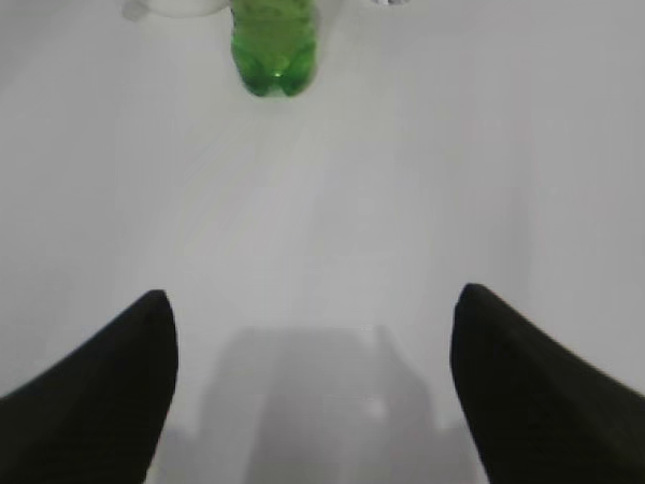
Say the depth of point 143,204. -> 326 mm
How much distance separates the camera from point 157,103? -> 367 mm
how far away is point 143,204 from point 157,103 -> 85 mm
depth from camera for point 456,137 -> 353 mm
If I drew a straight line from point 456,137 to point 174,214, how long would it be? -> 191 mm
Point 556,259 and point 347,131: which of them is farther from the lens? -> point 347,131
